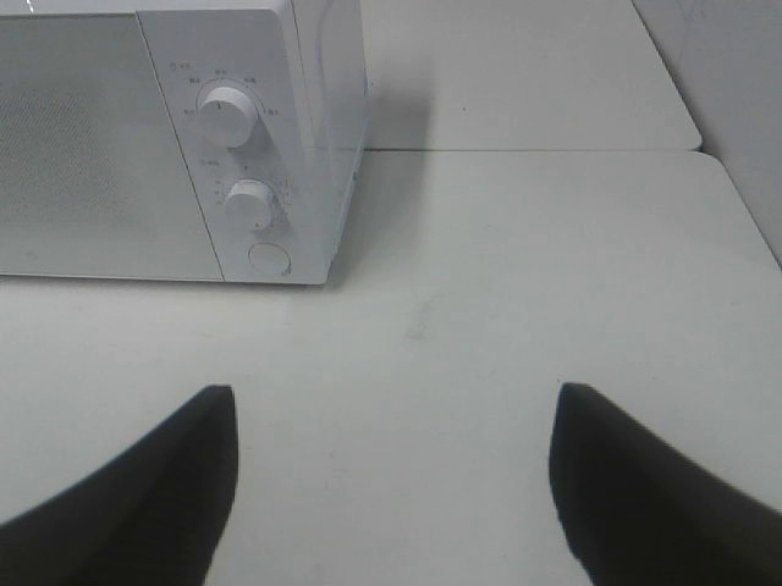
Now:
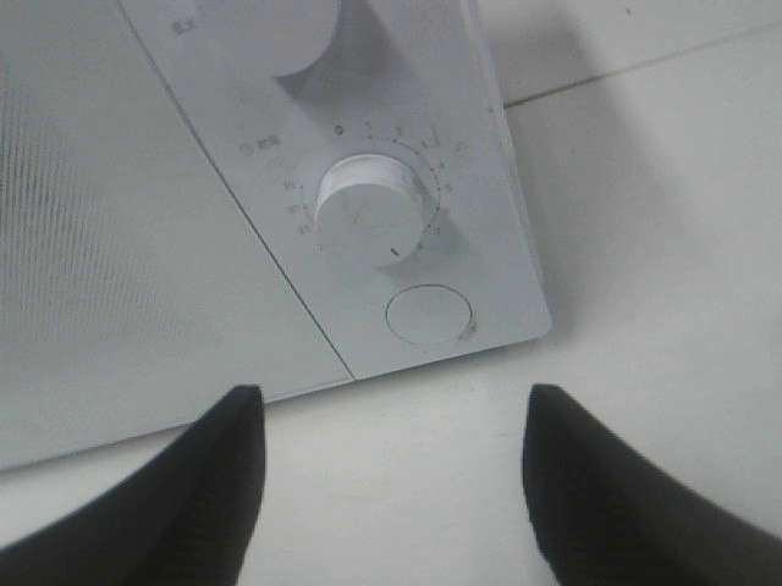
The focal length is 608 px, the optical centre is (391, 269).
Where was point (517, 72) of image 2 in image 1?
[386, 126]
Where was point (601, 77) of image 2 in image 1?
[428, 150]
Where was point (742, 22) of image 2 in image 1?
[515, 144]
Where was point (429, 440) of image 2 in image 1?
[253, 318]
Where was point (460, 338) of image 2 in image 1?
[282, 274]
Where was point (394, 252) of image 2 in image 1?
[257, 225]
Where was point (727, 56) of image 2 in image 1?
[494, 163]
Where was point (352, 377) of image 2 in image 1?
[223, 279]
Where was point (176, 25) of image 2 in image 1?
[188, 108]
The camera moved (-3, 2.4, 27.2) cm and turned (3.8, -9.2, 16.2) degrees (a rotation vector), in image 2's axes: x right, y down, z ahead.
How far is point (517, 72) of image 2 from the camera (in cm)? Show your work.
Same point in image 1: (386, 126)
Lens distortion: small
With the camera's turn undone = (386, 126) rotated by (-3.8, 9.2, -16.2) degrees = (448, 160)
Parallax in y = 160 - 72 = 88 px
Pixels from centre = 160 - 269 = -109 px
Depth = (focal length × move down - pixels from centre × move ahead) / parallax = (608 × 2.4 - (-109) × 27.2) / 88 = (1459.2 - (-2964.8)) / 88 = 4424 / 88 = 50.3 cm
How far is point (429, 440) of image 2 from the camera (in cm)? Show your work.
Same point in image 1: (253, 318)
Lens distortion: small
With the camera's turn undone = (253, 318) rotated by (-3.8, 9.2, -16.2) degrees = (375, 380)
Parallax in y = 380 - 440 = -60 px
Pixels from centre = 380 - 269 = 111 px
Depth = (focal length × move down - pixels from centre × move ahead) / parallax = (608 × 2.4 - 111 × 27.2) / (-60) = (1459.2 - 3019.2) / (-60) = -1560 / (-60) = 26.0 cm
